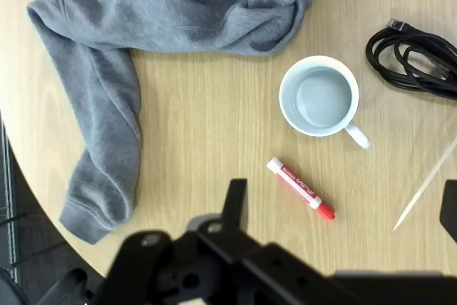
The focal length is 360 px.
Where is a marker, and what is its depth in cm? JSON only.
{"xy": [276, 167], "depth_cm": 51.1}
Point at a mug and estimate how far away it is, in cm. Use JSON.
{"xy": [320, 85], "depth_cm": 49.6}
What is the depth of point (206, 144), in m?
0.549
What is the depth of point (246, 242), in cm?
10.6
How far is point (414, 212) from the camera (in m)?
0.497
